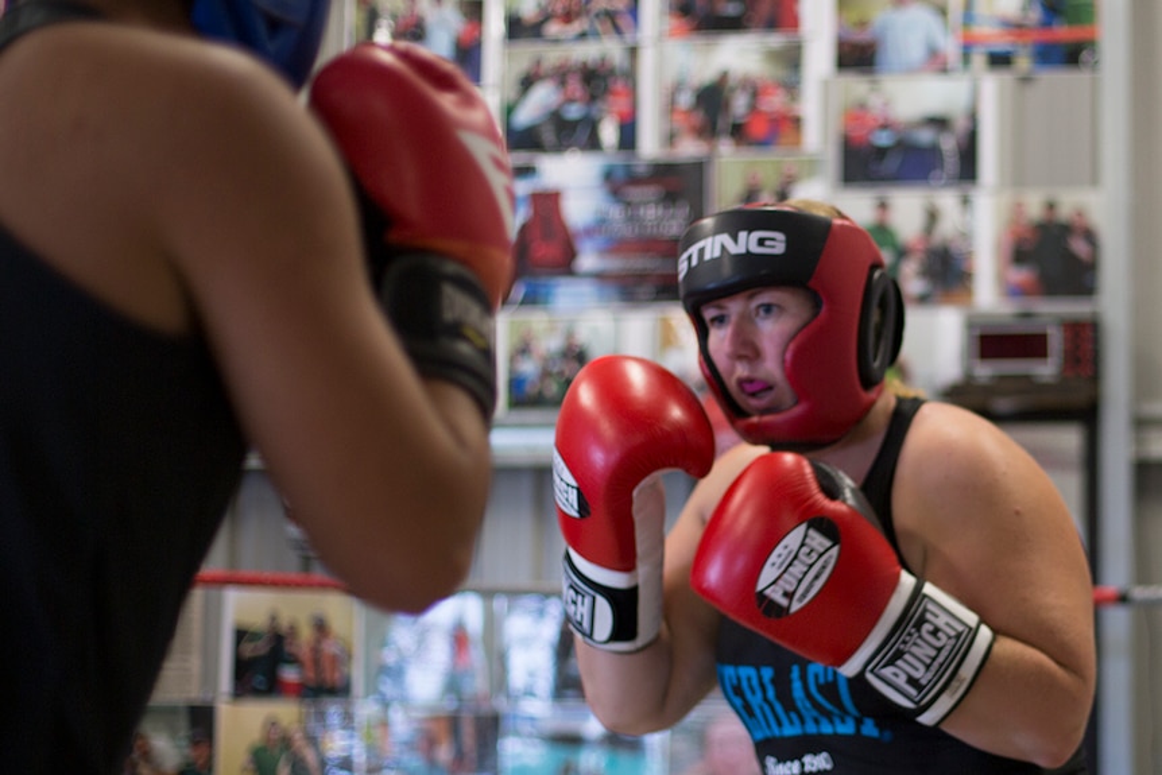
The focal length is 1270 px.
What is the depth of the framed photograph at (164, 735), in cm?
372.9
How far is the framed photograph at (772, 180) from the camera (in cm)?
405.1
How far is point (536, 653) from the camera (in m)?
3.877
